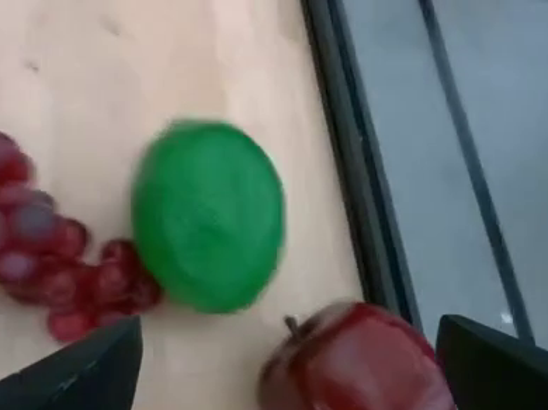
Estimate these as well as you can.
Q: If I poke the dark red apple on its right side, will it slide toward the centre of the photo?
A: yes
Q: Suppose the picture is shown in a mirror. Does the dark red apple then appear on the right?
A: no
